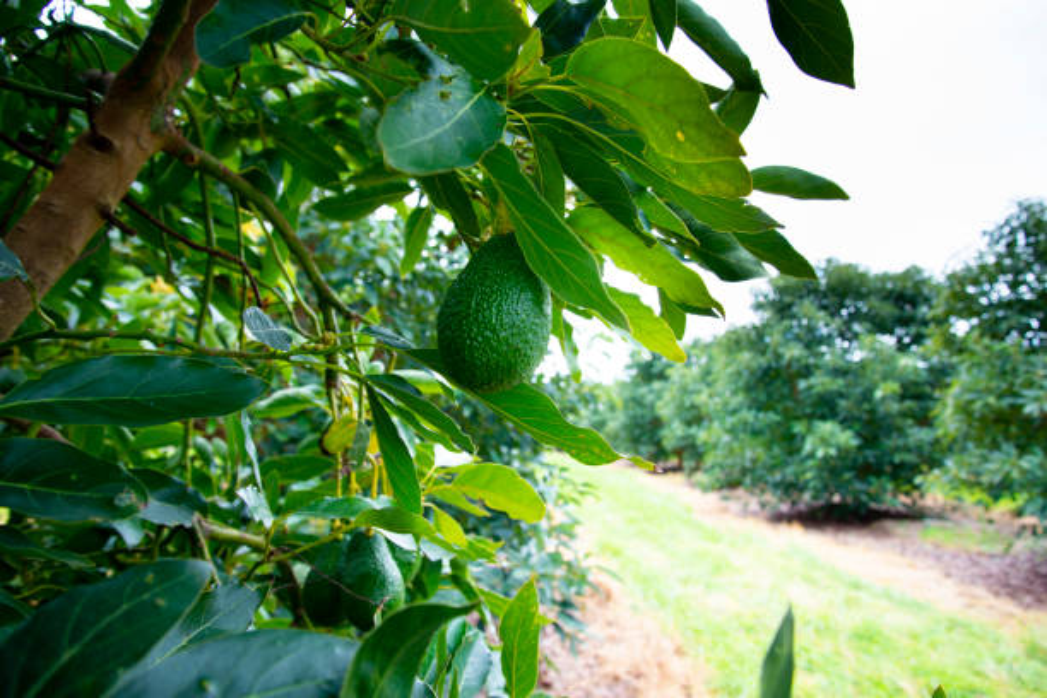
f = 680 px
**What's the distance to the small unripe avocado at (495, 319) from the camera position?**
about 41.0 cm

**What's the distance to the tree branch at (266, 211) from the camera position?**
about 53.4 cm

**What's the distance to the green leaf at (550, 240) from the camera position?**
about 35.4 cm

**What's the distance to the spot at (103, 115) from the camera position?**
about 45.7 cm

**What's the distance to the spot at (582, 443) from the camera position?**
about 43.6 cm

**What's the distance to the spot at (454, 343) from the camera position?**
about 41.4 cm

